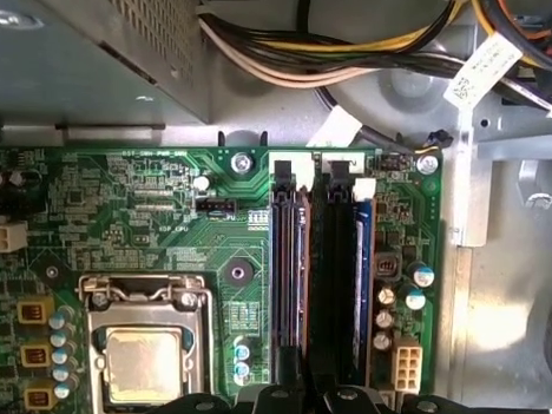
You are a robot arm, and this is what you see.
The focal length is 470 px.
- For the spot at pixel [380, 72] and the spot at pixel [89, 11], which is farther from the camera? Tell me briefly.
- That's the spot at pixel [380, 72].
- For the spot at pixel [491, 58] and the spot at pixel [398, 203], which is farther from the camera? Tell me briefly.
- That's the spot at pixel [398, 203].
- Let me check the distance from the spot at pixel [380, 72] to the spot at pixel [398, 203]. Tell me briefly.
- ~5.3 cm
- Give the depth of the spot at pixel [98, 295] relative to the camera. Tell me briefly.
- Looks like 18.4 cm.
